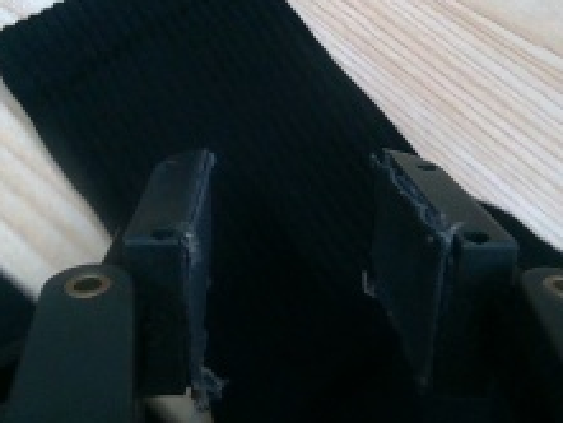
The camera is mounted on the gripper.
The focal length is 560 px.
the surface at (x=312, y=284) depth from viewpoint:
11.6cm
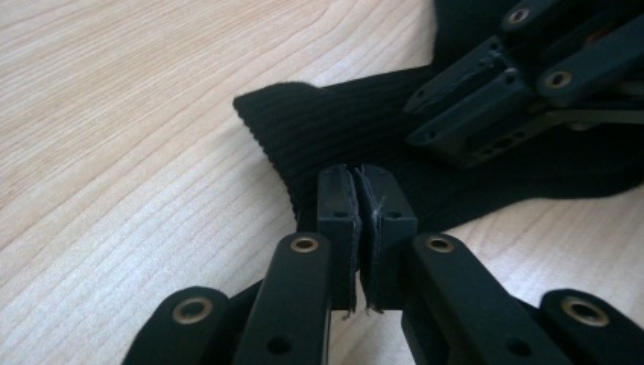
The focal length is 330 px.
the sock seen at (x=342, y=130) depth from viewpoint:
10.8cm
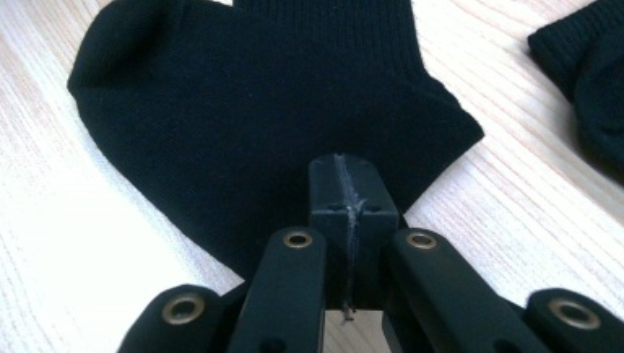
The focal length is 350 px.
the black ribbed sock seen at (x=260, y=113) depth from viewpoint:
10.6cm
